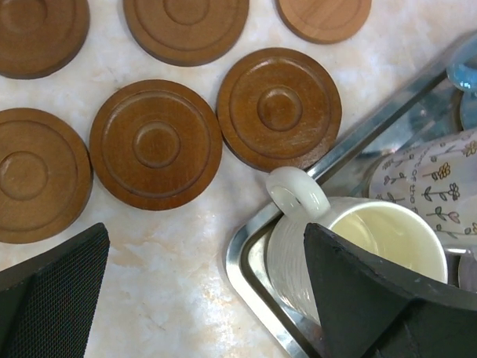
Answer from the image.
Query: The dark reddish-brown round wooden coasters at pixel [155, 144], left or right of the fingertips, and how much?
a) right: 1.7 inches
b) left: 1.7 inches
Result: b)
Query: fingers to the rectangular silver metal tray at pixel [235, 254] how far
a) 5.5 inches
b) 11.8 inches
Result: a)
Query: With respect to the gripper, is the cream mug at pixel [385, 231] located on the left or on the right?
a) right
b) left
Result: a)
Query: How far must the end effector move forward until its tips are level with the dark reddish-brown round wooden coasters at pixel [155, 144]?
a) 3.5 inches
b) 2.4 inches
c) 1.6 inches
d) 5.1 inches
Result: d)
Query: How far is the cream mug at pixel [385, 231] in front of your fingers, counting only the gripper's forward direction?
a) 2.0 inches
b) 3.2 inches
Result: a)
